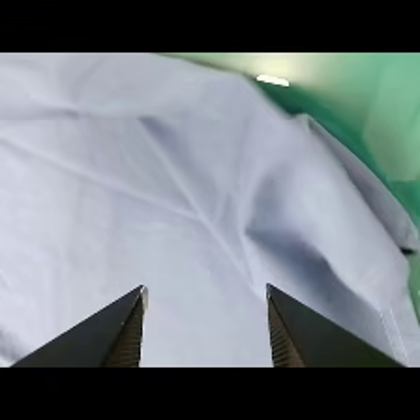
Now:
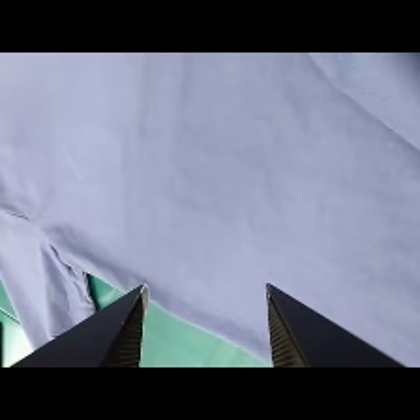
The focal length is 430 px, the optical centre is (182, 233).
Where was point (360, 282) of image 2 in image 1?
out of view
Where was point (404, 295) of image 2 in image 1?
out of view
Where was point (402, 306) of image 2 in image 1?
out of view
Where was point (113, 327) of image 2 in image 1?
on the gripper
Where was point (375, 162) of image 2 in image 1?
hidden
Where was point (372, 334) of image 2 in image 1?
out of view
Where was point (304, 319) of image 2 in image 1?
on the gripper
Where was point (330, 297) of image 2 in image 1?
out of view
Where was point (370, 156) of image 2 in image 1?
hidden
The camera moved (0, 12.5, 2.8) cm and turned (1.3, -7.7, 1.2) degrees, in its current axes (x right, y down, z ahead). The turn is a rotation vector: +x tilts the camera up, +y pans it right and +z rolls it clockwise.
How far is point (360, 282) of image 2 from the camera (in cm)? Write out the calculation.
Match in image 1: out of view, so can't triangulate
Depth ~ 30.1 cm
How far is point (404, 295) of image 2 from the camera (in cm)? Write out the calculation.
Match in image 1: out of view, so can't triangulate
Depth ~ 28.7 cm
